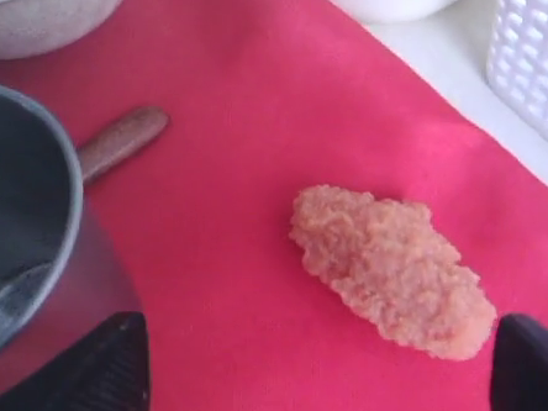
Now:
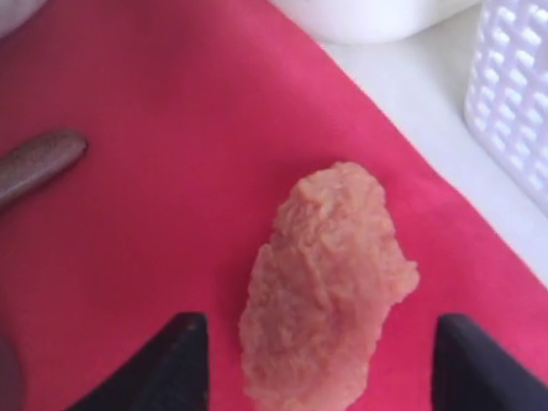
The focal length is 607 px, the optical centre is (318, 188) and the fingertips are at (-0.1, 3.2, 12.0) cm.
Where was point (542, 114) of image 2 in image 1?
out of view
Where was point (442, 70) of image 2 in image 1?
[465, 40]
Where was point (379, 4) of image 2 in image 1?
out of view
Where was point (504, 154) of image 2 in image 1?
[523, 105]
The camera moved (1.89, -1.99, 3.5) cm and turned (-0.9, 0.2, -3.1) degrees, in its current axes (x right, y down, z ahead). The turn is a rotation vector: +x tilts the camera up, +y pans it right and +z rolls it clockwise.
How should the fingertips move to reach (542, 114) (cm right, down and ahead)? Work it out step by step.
In image 1: out of view, so can't triangulate
Estimated depth ≈ 16.6 cm
Right of the camera = (x − centre x) × depth ÷ focal length = (542 − 318) × 16.6 ÷ 607 = 6.1 cm
Down from the camera = (y − centre y) × depth ÷ focal length = (114 − 188) × 16.6 ÷ 607 = -2.0 cm
From the fingertips = (right, down, depth) − fingertips = (6.1, -2.0, 16.6) − (-0.1, 3.2, 12.0) = (6.2, -5.2, 4.6) cm
Between the fingers? no
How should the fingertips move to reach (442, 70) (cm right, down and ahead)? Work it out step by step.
In image 1: (465, 40)
Lens distortion: small
Without the rotation = (465, 40) rotated by (0.9, -0.2, 3.1) degrees = (471, 38)
Parallax in y = 38 − 70 = -32 px
Pixels from centre = 38 − 188 = -150 px
Depth = (focal length × move down − pixels from centre × move ahead) ÷ parallax = (607 × (-1.99) − (-150) × 3.5) ÷ (-32) = (-1207.93 − (-525)) ÷ (-32) = -682.93 ÷ (-32) = 21.3 cm
Right of the camera = (x − centre x) × depth ÷ focal length = (442 − 318) × 21.3 ÷ 607 = 4.4 cm
Down from the camera = (y − centre y) × depth ÷ focal length = (70 − 188) × 21.3 ÷ 607 = -4.1 cm
From the fingertips = (right, down, depth) − fingertips = (4.4, -4.1, 21.3) − (-0.1, 3.2, 12.0) = (4.5, -7.3, 9.3) cm
Between the fingers? no
